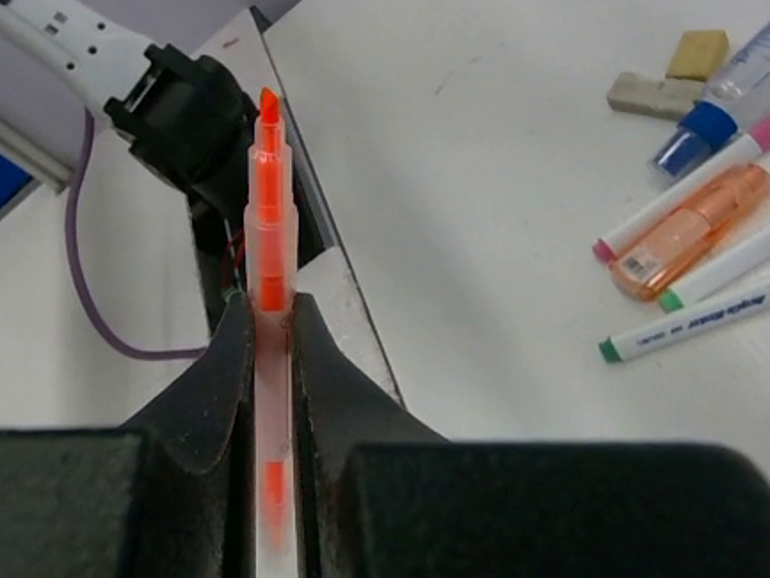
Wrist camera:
how long is the orange highlighter near (687, 233)
Answer:
8.7 cm.
What width must the gripper clear to close on the orange highlighter near (687, 233)?
Answer:
2.5 cm.
I want to know how far the orange highlighter near (687, 233) is from the camera.
Answer:
33.2 cm.
